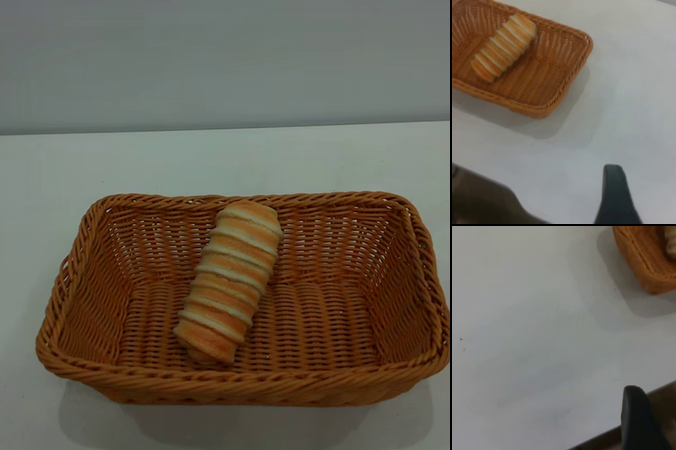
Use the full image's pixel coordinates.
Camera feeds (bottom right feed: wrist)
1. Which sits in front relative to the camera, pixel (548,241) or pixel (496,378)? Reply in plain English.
Between pixel (548,241) and pixel (496,378), the lens is nearest to pixel (496,378).
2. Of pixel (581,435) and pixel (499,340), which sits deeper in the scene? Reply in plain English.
Between pixel (581,435) and pixel (499,340), the greater distance from the camera belongs to pixel (499,340).
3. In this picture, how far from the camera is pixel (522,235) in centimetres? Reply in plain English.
In this image, the depth of pixel (522,235) is roughly 56.4 centimetres.
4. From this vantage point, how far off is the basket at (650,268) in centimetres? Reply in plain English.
The image puts the basket at (650,268) at a depth of 39.8 centimetres.
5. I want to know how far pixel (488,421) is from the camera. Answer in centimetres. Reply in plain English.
The distance between the lens and pixel (488,421) is 41.5 centimetres.
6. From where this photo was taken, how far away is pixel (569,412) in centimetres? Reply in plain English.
Looking through the camera, pixel (569,412) is about 41.3 centimetres away.
